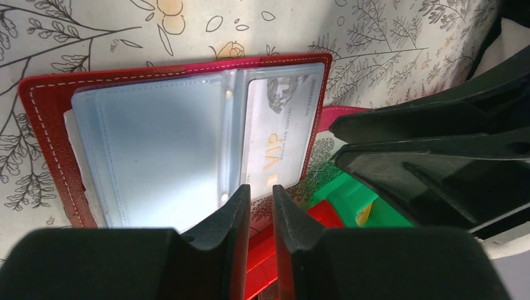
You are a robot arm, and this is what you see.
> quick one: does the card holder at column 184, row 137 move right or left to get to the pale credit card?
right
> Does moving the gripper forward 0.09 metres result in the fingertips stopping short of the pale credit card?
nope
